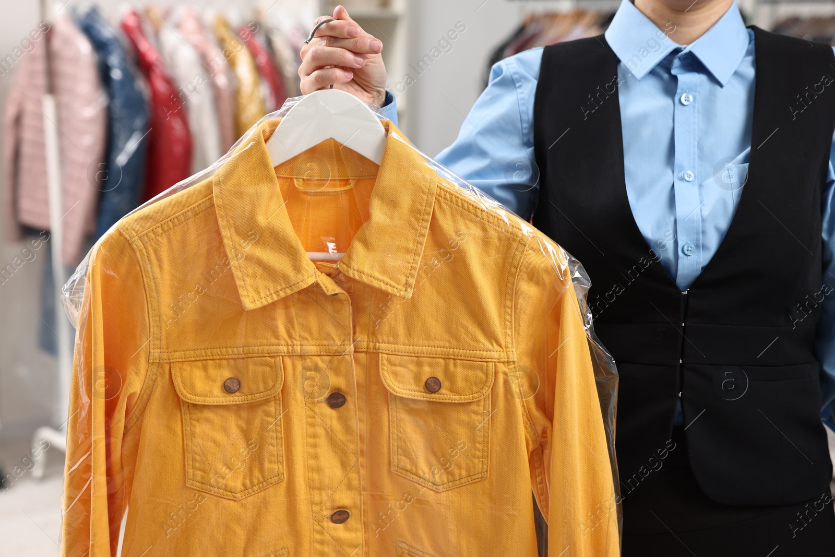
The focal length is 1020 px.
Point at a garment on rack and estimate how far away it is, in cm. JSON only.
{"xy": [118, 122], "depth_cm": 222.6}
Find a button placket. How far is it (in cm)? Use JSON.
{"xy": [687, 168], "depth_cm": 123.6}
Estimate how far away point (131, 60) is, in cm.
229.0
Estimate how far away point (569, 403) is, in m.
1.128
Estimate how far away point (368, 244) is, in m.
1.136
